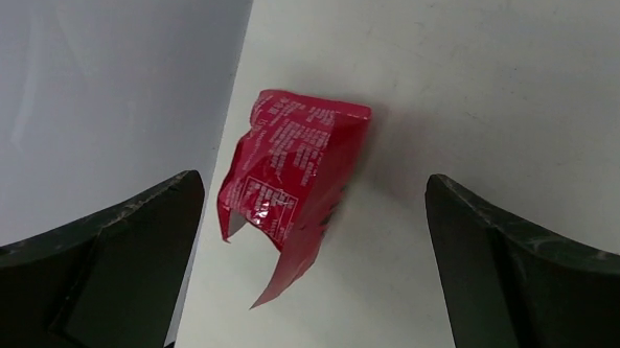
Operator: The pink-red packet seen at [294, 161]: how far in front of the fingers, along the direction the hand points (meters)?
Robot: The pink-red packet seen at [294, 161]: 0.014 meters.
